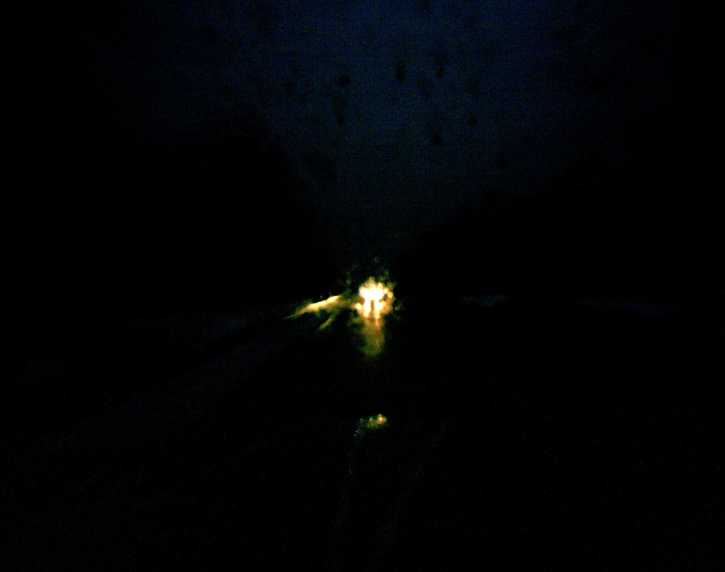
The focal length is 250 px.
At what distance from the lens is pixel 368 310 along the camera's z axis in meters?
18.4

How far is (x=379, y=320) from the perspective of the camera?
1294 cm

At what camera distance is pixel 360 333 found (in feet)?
30.9

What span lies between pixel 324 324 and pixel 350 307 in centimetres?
833

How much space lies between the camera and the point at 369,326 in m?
11.1

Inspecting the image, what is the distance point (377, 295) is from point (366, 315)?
1680 centimetres

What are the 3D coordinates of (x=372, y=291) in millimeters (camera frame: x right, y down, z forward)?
(1123, 340, 32454)

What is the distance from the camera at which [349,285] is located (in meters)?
60.2

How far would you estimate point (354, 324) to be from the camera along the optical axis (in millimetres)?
11176

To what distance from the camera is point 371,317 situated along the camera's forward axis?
14496 mm

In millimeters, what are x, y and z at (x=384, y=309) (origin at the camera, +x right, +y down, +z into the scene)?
(1536, 1560, 19196)

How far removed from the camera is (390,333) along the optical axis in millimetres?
9177

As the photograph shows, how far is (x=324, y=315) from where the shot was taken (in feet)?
44.8

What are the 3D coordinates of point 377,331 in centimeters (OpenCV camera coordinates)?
(52, 160, 963)

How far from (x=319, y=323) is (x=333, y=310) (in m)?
5.80
